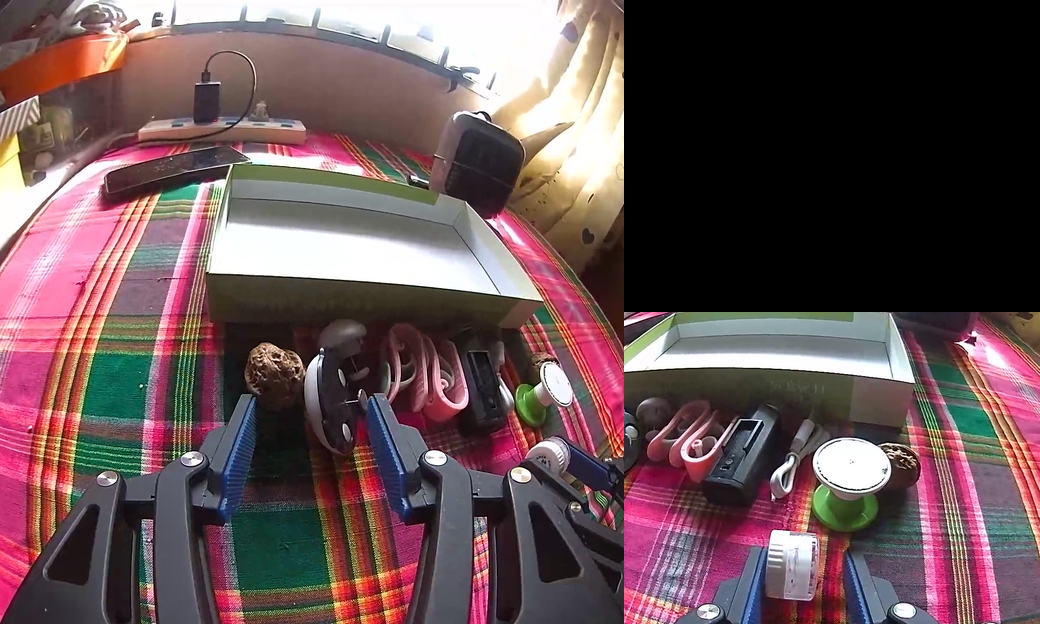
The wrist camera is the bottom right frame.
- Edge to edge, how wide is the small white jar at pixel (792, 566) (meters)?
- Around 0.020 metres, I'd say.
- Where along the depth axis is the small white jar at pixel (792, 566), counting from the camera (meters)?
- 0.105 metres from the camera.
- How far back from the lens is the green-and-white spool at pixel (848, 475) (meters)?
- I'd estimate 0.122 metres.
